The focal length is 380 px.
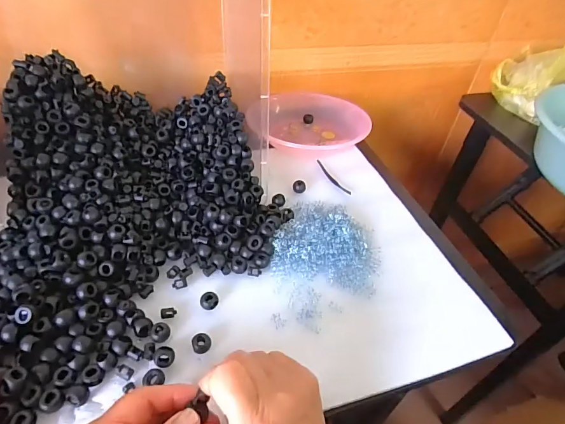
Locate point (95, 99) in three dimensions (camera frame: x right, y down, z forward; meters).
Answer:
(-0.228, -0.137, 0.464)

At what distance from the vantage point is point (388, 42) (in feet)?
2.16

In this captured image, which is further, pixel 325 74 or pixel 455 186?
pixel 455 186

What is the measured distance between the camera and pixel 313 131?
0.63 metres

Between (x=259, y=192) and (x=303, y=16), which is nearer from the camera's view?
(x=259, y=192)

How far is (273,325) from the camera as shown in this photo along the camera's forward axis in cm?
36.8

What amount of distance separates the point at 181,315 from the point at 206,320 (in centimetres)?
2.5

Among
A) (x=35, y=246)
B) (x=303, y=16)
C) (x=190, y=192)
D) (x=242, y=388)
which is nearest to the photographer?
(x=242, y=388)

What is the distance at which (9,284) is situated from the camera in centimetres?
34.2

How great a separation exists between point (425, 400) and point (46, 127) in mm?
1094

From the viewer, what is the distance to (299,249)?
43.0 centimetres

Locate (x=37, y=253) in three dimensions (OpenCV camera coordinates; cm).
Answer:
(-23.6, 4.0, 36.6)

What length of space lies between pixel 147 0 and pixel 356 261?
1.397ft

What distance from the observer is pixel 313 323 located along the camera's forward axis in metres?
0.37

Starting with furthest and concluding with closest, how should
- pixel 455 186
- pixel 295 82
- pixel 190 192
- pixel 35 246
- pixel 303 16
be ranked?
pixel 455 186
pixel 295 82
pixel 303 16
pixel 190 192
pixel 35 246

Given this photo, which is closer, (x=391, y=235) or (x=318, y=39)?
(x=391, y=235)

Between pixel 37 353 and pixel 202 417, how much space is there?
0.16 metres

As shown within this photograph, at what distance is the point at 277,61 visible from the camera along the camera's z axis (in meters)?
0.62

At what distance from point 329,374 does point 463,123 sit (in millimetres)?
680

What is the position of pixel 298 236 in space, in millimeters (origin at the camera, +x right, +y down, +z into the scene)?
(19, 28, 441)

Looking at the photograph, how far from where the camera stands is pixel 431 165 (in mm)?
918

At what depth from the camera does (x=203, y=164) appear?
460mm

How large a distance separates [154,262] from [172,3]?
0.34 m
